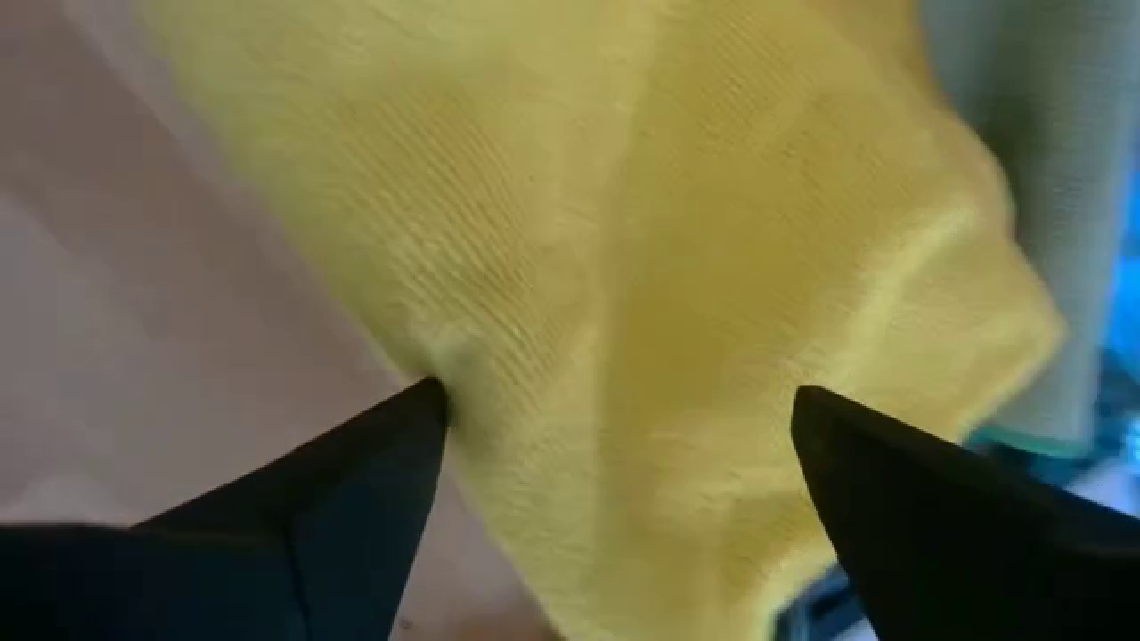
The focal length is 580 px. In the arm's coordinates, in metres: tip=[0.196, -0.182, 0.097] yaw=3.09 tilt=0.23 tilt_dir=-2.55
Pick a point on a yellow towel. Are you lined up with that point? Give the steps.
Yellow towel: at (677, 285)
Where the gripper would land: (541, 300)
Error right in the image ≈ 0.023 m
Error up in the image ≈ 0.018 m
Image right, in the arm's axes = (cos(yaw), sin(yaw)) = (cos(3.09), sin(3.09)) = (-0.999, 0.052)
Image up, in the arm's axes = (-sin(yaw), cos(yaw)) = (-0.052, -0.999)
Move = error right × image right + error up × image up = 0.023 × (-0.999, 0.052) + 0.018 × (-0.052, -0.999) = (-0.024, -0.017) m
Goal = tip + move = (0.196, -0.182) + (-0.024, -0.017) = (0.172, -0.199) m
Distance to move = √((-0.024)² + (-0.017)²) = 0.029 m
Lined up (within 0.02 m)? 0.029 ≥ 0.02, so no
